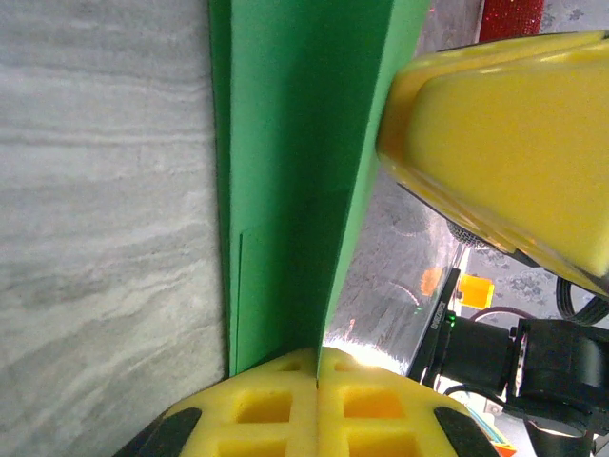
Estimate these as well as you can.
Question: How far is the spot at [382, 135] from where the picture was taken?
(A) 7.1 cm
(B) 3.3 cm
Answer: (A)

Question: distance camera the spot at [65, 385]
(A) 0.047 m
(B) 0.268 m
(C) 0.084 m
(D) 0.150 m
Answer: (A)

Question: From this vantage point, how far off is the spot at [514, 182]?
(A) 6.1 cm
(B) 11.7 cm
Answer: (A)

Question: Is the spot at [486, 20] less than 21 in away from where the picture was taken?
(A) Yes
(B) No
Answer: (A)

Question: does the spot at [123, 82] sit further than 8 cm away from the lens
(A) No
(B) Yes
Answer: (A)

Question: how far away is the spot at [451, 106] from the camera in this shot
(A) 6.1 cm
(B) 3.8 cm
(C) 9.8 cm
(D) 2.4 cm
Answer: (A)

